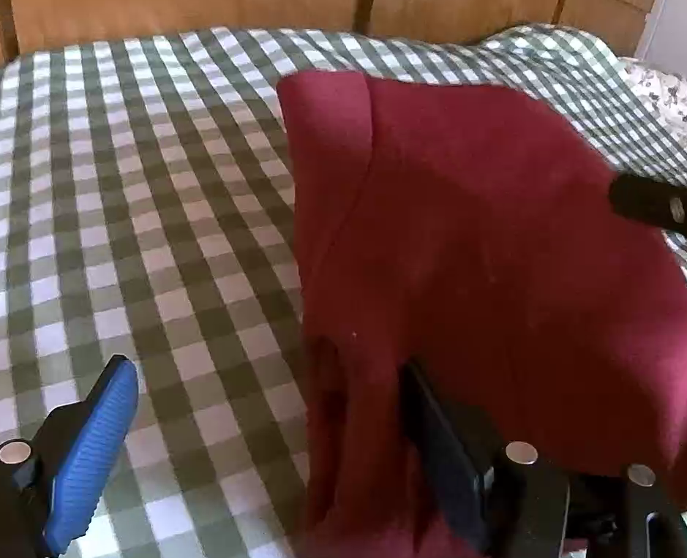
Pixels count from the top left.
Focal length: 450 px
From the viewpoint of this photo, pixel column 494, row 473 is 0.074 meters away.
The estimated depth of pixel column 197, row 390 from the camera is 0.173 meters.
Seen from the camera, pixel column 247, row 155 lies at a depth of 0.278 meters.
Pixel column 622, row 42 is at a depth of 0.743 meters.
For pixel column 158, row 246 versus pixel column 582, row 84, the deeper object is pixel column 582, row 84.
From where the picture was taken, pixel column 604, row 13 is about 0.650 meters away.
